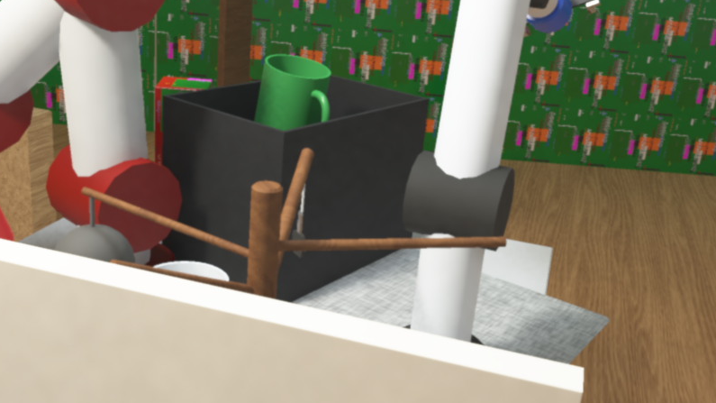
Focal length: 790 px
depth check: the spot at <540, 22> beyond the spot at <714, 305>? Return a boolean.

false

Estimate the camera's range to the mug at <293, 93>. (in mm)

988

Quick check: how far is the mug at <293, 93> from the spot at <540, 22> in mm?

345

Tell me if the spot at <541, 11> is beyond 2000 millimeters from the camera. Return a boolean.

false

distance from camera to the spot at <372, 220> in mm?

1064

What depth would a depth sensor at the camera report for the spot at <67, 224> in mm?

1127

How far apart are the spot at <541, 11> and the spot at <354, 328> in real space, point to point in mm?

765

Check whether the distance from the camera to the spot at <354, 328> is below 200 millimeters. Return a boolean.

false

